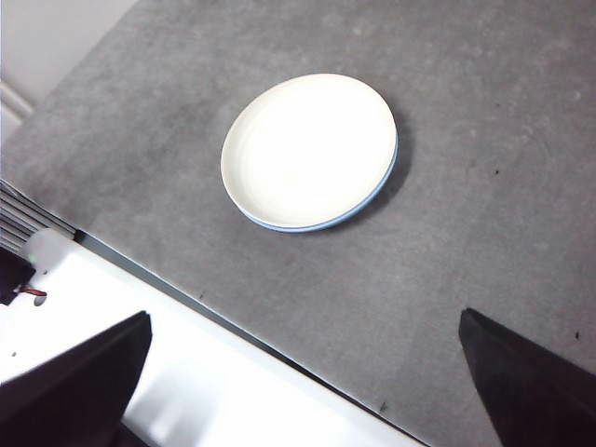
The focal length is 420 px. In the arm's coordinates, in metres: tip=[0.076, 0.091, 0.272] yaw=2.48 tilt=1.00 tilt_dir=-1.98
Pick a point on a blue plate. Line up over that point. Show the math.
Blue plate: pixel (372, 191)
Where the gripper would land: (425, 435)
Offset right in the image ≈ -0.014 m
Offset up in the image ≈ 0.215 m
Image right, in the arm's axes = (cos(yaw), sin(yaw)) = (cos(2.48), sin(2.48)) = (-0.789, 0.614)
Image up, in the arm's axes = (-sin(yaw), cos(yaw)) = (-0.614, -0.789)
Move = offset right × image right + offset up × image up = -0.014 × (-0.789, 0.614) + 0.215 × (-0.614, -0.789) = (-0.121, -0.178) m
Goal = tip + move = (0.076, 0.091) + (-0.121, -0.178) = (-0.045, -0.087) m
Distance to move = √((-0.121)² + (-0.178)²) = 0.215 m
Already lined up (within 0.02 m)? 0.215 ≥ 0.02, so no
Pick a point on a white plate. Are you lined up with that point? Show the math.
White plate: pixel (307, 150)
Where the gripper would land: (425, 435)
Offset right in the image ≈ -0.088 m
Offset up in the image ≈ 0.303 m
Image right, in the arm's axes = (cos(yaw), sin(yaw)) = (cos(2.48), sin(2.48)) = (-0.789, 0.614)
Image up, in the arm's axes = (-sin(yaw), cos(yaw)) = (-0.614, -0.789)
Move = offset right × image right + offset up × image up = -0.088 × (-0.789, 0.614) + 0.303 × (-0.614, -0.789) = (-0.117, -0.293) m
Goal = tip + move = (0.076, 0.091) + (-0.117, -0.293) = (-0.041, -0.202) m
Distance to move = √((-0.117)² + (-0.293)²) = 0.315 m
Lined up (within 0.02 m)? 0.315 ≥ 0.02, so no
